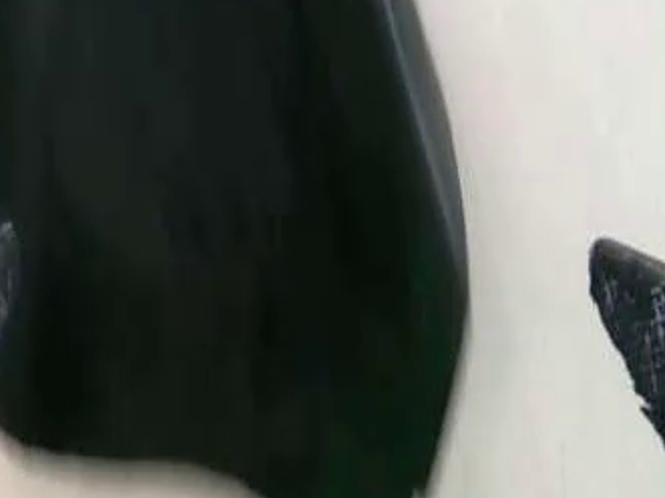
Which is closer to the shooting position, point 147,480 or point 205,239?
point 205,239

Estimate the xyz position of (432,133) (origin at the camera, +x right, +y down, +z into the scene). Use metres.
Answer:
(0.041, -0.036, 0.284)

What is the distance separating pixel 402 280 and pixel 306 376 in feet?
0.218

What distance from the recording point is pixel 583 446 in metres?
0.379

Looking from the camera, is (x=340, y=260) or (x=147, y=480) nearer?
(x=340, y=260)

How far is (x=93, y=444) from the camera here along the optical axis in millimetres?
371

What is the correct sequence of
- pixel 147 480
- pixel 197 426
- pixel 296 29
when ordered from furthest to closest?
pixel 147 480
pixel 197 426
pixel 296 29

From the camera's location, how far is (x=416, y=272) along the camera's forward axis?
0.298m

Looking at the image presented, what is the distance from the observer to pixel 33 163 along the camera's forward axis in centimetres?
29.8

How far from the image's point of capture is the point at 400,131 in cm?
27.5

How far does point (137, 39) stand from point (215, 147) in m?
0.049

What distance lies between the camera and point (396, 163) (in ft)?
0.921

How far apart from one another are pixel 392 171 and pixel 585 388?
154 millimetres

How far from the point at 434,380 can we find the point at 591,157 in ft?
0.334

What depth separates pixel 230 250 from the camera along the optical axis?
0.309 m

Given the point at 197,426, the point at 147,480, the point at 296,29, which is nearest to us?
the point at 296,29

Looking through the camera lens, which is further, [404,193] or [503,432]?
[503,432]

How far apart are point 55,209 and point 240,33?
0.120 meters

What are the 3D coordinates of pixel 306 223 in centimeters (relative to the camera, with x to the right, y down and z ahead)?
(-1.3, -0.9, 29.9)

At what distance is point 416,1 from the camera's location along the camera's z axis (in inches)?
11.35

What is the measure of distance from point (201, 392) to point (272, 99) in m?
0.134

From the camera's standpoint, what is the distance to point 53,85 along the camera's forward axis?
0.281m

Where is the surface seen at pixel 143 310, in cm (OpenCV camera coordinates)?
(-9.8, 2.4, 32.7)
